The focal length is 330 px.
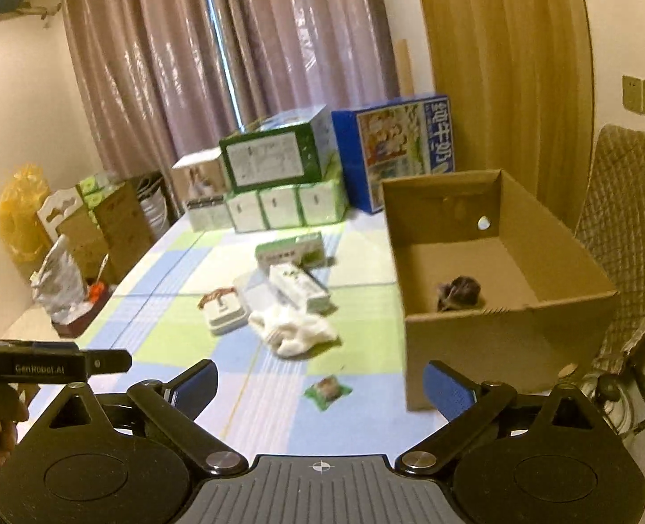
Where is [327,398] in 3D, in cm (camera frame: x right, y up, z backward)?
(0.6, -15.1, -35.1)

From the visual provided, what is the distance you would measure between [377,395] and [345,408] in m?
0.038

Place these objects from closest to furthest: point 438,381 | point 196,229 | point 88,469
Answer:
point 88,469
point 438,381
point 196,229

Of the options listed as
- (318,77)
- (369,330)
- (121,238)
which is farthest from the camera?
(318,77)

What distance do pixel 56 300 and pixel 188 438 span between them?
1.450 metres

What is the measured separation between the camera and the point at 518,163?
0.807m

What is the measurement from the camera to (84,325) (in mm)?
1028

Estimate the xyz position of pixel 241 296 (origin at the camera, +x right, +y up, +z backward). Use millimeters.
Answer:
(-140, -59, -561)

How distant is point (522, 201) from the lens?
0.434m

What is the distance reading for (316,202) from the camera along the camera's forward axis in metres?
0.699

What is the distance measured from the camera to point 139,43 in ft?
4.437

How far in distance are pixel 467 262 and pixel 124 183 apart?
155.8cm

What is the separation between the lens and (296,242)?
56.6cm

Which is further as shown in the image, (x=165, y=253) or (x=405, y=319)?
(x=165, y=253)

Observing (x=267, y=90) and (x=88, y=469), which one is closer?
(x=88, y=469)

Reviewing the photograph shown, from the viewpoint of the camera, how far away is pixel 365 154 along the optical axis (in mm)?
656

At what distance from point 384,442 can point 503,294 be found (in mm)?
284

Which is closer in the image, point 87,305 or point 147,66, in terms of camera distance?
point 87,305

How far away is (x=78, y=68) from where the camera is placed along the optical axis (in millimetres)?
1419

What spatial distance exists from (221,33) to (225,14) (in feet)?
0.357

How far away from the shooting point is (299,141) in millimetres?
637

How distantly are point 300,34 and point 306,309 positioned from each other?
4.776 ft

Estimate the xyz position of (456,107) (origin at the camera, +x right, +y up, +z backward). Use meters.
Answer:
(0.345, 0.404, -0.753)
